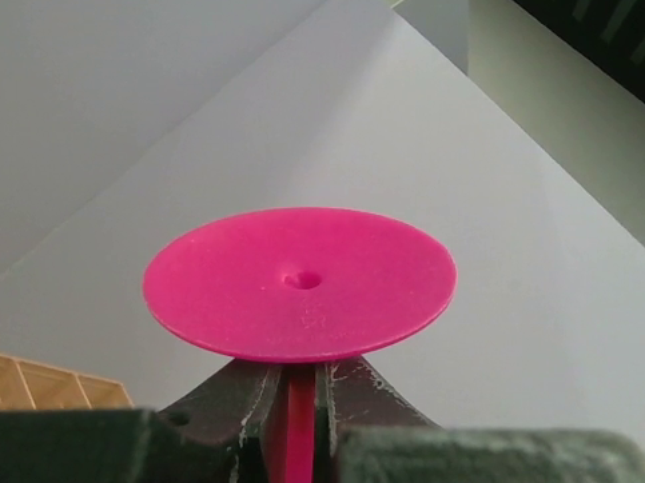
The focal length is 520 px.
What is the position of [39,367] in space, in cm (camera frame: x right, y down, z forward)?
(-28.6, 12.7, 53.0)

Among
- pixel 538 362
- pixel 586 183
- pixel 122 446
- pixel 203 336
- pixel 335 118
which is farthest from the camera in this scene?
pixel 586 183

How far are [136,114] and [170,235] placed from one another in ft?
0.609

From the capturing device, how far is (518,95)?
2082mm

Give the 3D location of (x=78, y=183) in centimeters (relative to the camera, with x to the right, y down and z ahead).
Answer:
(-36.9, -8.8, 79.0)

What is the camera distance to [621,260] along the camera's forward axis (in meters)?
0.693

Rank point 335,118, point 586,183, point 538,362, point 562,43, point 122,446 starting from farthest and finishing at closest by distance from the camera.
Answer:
point 562,43 > point 586,183 > point 335,118 > point 538,362 > point 122,446

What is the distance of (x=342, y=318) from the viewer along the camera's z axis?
0.105 meters

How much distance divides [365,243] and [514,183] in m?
0.664

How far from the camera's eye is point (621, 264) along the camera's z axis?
2.269 feet

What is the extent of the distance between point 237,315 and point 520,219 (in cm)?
68.7

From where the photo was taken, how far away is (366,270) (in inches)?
4.81

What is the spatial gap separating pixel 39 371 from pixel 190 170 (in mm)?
385

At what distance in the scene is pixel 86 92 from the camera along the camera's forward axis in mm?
675

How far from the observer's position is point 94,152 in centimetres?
76.4

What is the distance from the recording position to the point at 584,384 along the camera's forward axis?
668 mm

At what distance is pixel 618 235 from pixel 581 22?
5.777ft

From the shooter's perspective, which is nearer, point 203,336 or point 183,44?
point 203,336

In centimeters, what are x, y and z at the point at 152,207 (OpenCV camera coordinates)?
(-26.4, -5.3, 81.5)

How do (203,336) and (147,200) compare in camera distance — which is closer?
(203,336)

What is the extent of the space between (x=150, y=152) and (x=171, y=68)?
15.4 centimetres

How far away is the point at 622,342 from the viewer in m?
0.672

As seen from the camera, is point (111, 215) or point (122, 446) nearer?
point (122, 446)
